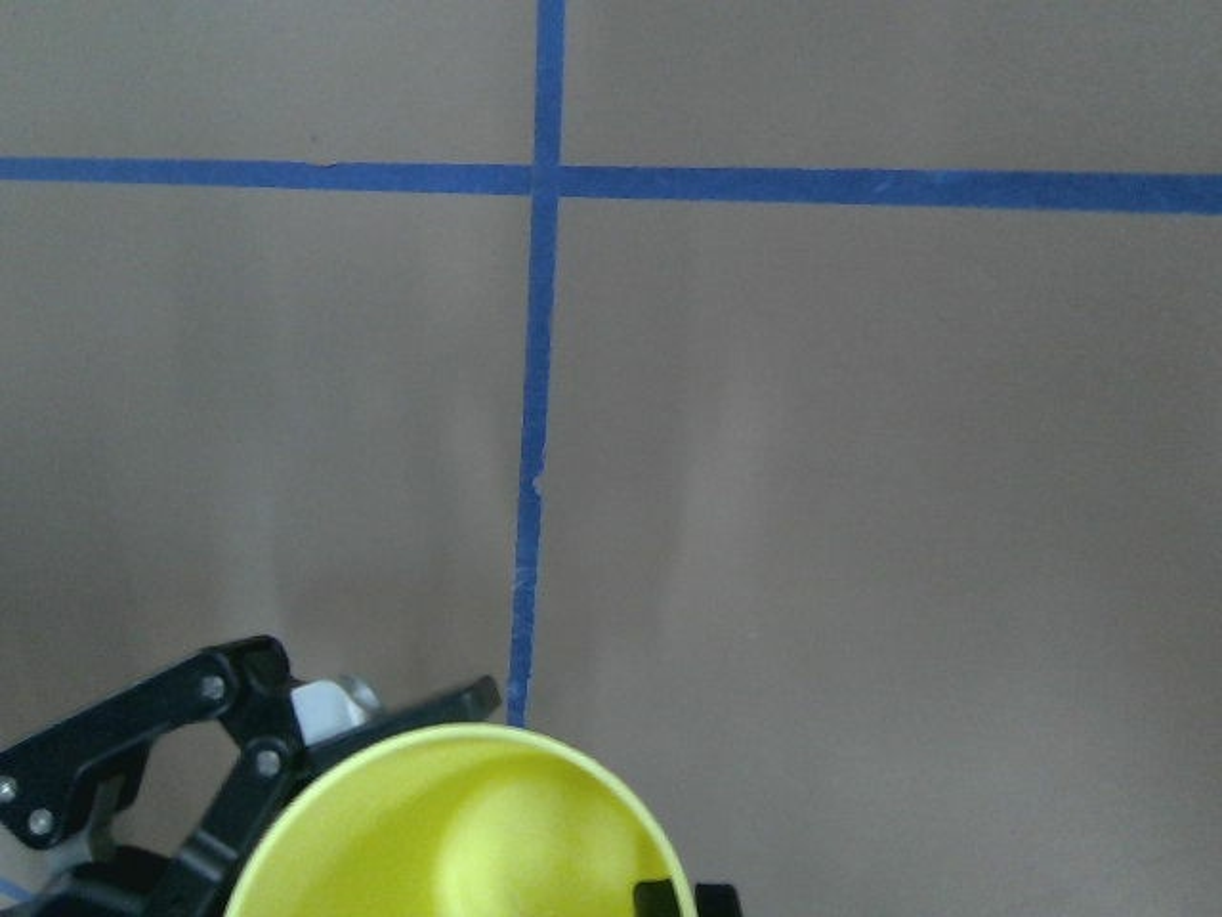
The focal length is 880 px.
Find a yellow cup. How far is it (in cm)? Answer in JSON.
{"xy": [482, 820], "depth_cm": 20.0}
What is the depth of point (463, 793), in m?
0.195
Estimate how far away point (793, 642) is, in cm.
28.8
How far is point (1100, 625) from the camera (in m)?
0.251
